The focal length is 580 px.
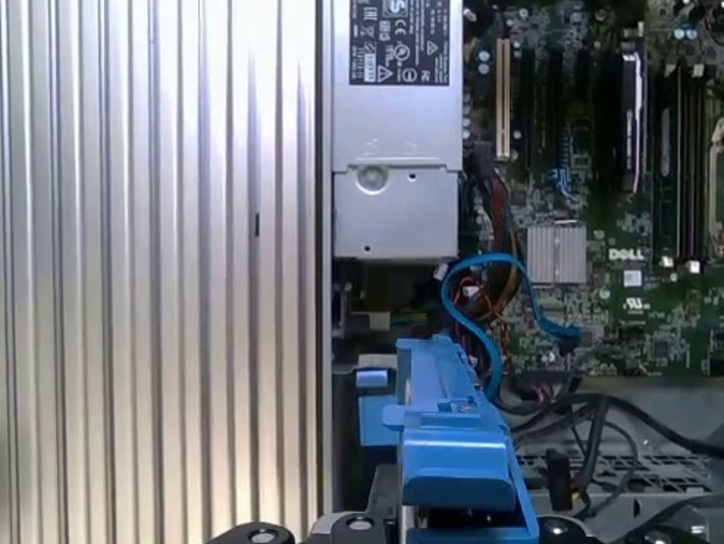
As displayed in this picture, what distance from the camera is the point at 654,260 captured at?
1.388 ft

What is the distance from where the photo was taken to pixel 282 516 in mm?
450

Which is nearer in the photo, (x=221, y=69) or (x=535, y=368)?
(x=535, y=368)

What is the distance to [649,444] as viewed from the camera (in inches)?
16.88

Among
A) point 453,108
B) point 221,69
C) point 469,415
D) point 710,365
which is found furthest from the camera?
point 221,69

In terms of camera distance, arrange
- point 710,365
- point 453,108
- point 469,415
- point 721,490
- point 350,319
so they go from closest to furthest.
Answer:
point 469,415, point 453,108, point 350,319, point 721,490, point 710,365

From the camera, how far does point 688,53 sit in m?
0.420

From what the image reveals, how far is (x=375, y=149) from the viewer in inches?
11.55

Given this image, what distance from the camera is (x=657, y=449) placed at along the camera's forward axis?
1.400 feet

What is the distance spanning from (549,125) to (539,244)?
0.290 feet

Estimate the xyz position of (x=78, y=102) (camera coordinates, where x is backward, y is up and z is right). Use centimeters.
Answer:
(-47.1, 13.2, -22.1)

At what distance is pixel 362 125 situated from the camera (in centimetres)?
29.4

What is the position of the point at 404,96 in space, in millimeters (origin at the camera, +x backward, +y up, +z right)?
(-294, 87, 21)

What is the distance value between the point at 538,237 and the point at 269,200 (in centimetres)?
20.6

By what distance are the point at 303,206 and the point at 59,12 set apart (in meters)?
0.243

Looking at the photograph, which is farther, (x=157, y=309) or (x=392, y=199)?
(x=157, y=309)

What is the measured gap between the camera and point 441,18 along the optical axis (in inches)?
11.63

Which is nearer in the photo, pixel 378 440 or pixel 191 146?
pixel 378 440

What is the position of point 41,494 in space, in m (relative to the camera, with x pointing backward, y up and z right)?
(-0.460, -0.177, -0.254)

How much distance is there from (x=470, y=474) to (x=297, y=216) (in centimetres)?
37.2

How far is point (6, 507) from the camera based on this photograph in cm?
46.2

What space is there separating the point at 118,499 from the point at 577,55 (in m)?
0.489

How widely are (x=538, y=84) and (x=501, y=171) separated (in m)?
0.069
